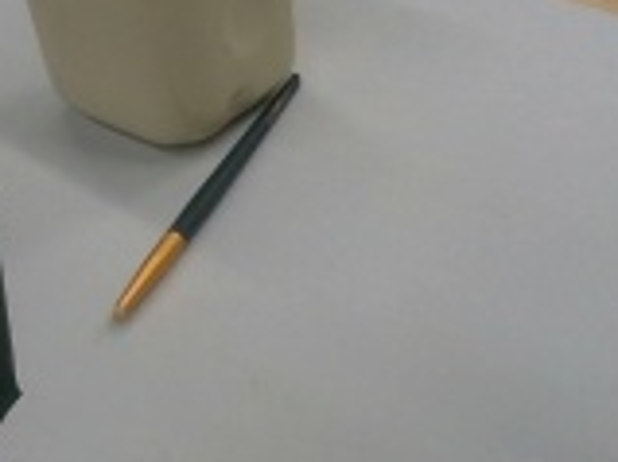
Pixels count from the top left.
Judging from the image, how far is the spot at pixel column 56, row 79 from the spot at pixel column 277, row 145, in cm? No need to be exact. 9 centimeters.
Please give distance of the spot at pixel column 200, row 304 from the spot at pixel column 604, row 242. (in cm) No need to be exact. 13 centimeters.
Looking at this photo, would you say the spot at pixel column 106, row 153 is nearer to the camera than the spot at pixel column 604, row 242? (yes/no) No.
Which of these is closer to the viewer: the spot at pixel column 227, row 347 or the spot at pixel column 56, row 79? The spot at pixel column 227, row 347.
